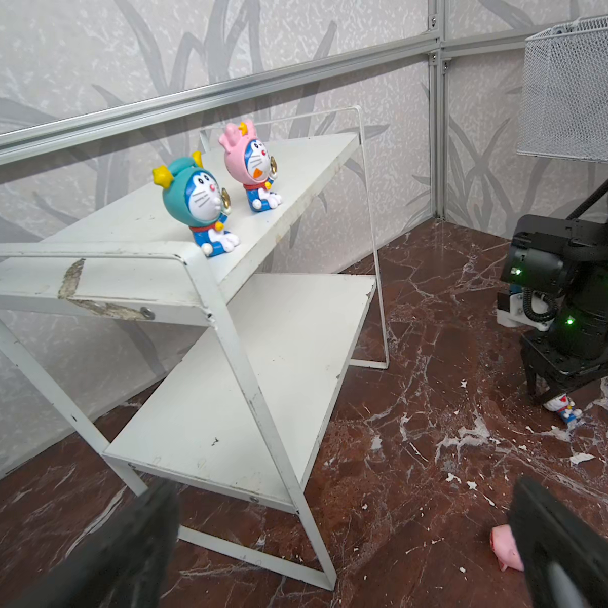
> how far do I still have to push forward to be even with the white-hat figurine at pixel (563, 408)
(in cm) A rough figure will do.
approximately 27 centimetres
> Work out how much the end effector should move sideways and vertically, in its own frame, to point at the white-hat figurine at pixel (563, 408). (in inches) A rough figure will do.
11 inches right, then 9 inches down
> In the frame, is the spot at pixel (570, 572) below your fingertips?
yes
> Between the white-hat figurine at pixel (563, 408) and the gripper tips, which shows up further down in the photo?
the gripper tips
